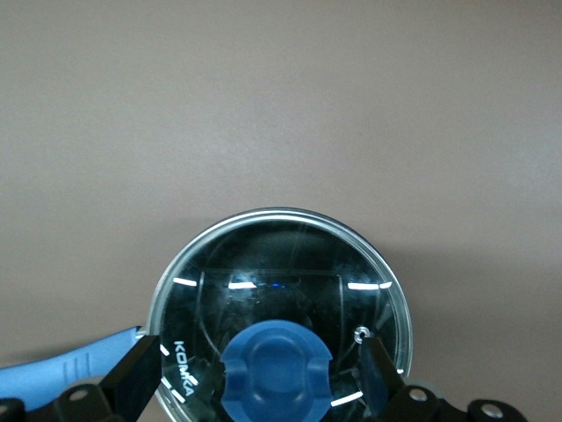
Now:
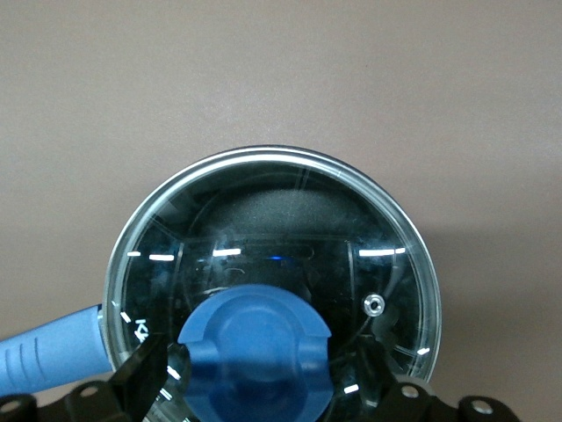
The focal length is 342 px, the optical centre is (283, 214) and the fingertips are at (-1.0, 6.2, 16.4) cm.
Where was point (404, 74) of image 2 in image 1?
[389, 141]
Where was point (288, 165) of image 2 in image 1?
[294, 222]
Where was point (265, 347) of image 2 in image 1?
[282, 366]
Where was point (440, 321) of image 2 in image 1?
[411, 346]
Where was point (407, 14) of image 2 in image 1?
[393, 94]
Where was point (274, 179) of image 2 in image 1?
[281, 228]
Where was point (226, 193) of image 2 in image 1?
[242, 237]
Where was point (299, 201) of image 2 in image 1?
[300, 245]
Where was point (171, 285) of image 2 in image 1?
[206, 314]
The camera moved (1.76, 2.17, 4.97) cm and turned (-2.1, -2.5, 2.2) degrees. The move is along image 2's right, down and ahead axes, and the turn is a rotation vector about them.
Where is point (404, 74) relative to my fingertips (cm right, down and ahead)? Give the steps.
Match in image 1: (389, 141)
Lens distortion: small
Without the rotation = (389, 141) rotated by (2.1, 2.5, -2.2) degrees = (403, 122)
Parallax in y = 122 - 74 = 48 px
Pixels from centre = 122 - 214 = -92 px
Depth = (focal length × move down - pixels from centre × move ahead) / parallax = (342 × 2.17 - (-92) × 4.97) / 48 = (742.14 - (-457.24)) / 48 = 1199.38 / 48 = 25.0 cm
Right of the camera ≈ 8.9 cm
Down from the camera ≈ -10.4 cm
Offset = (right, down, depth) - fingertips = (8.9, -10.4, 25.0) - (-1.0, 6.2, 16.4) = (9.9, -16.6, 8.6) cm
Is that point where the fingertips would close? no
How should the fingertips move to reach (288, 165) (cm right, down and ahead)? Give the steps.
Match in image 1: (294, 222)
Lens distortion: small
Without the rotation = (294, 222) rotated by (2.1, 2.5, -2.2) degrees = (309, 209)
Parallax in y = 209 - 165 = 44 px
Pixels from centre = 209 - 214 = -5 px
Depth = (focal length × move down - pixels from centre × move ahead) / parallax = (342 × 2.17 - (-5) × 4.97) / 44 = (742.14 - (-24.85)) / 44 = 766.99 / 44 = 17.4 cm
Right of the camera = (x - centre x) × depth / focal length = (288 - 283) × 17.4 / 342 = 0.3 cm
Down from the camera = (y - centre y) × depth / focal length = (165 - 214) × 17.4 / 342 = -2.5 cm
Offset = (right, down, depth) - fingertips = (0.3, -2.5, 17.4) - (-1.0, 6.2, 16.4) = (1.3, -8.7, 1.0) cm
Is that point where the fingertips would close? no
